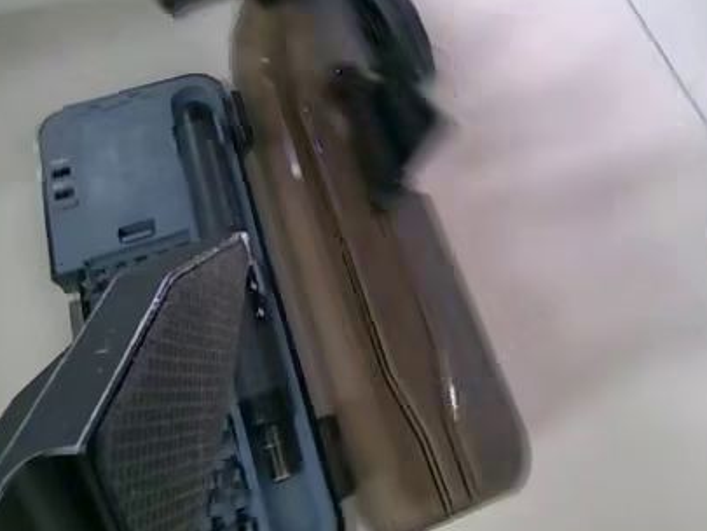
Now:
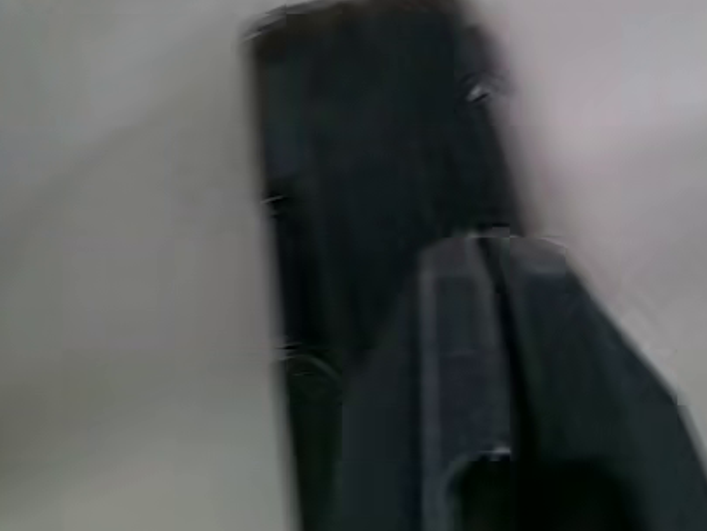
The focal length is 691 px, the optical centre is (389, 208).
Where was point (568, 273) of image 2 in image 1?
on the gripper
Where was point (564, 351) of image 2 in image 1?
on the gripper
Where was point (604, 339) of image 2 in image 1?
on the gripper
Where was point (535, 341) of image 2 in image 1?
on the gripper
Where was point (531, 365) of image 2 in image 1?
on the gripper
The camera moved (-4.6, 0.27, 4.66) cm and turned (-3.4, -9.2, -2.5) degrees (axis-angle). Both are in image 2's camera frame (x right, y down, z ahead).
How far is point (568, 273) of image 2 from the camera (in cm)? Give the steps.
Same point in image 1: it moves with the camera, so can't triangulate
Depth ≈ 7.5 cm
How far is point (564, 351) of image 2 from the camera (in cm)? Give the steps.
Same point in image 1: it moves with the camera, so can't triangulate
Depth ≈ 6.5 cm
